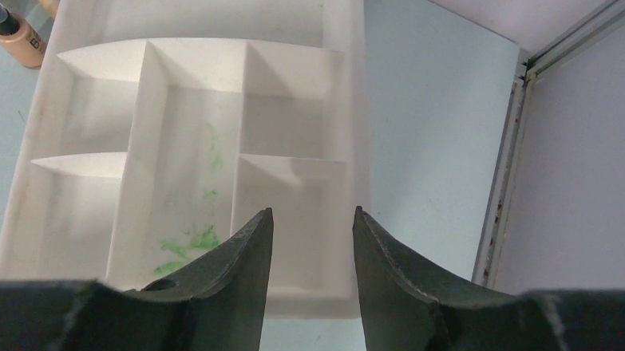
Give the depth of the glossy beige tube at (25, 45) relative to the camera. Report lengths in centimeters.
Approximately 37.3 cm.
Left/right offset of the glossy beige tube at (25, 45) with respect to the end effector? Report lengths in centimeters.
Left 31.6 cm.
